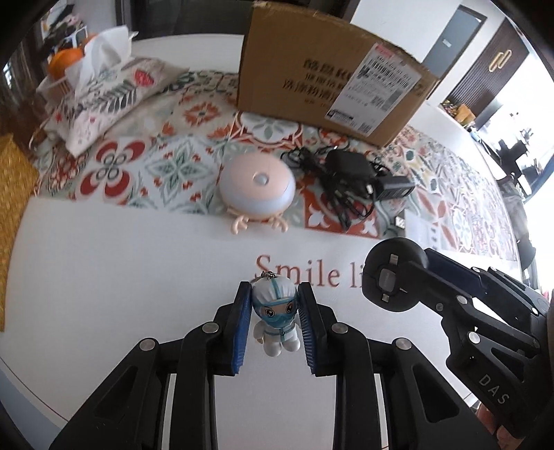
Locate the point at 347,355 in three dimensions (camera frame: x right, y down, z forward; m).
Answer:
(0.026, 0.042, 0.063)

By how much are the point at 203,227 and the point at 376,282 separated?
15.4cm

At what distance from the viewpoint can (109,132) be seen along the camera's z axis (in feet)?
0.682

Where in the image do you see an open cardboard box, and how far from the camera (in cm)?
(332, 73), 18.3 cm

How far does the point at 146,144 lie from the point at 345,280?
0.912 feet

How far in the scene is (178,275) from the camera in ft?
0.561

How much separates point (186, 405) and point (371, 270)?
0.463 feet

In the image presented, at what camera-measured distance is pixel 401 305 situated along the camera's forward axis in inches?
4.93

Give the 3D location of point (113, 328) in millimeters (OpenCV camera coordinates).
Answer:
(-147, 85, 139)

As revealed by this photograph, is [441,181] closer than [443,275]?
No

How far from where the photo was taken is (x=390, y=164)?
282 mm

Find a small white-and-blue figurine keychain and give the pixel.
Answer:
[276,313]

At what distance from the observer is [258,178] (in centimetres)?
18.1

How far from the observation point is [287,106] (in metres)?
0.238

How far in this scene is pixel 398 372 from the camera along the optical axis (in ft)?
0.175

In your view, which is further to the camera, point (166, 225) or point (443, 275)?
point (166, 225)

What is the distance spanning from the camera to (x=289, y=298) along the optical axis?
0.109m

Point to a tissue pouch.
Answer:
[104, 93]

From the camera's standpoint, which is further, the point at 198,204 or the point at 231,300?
the point at 198,204

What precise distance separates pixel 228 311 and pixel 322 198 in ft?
0.556

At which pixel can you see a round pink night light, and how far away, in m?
[257, 189], 0.179 m
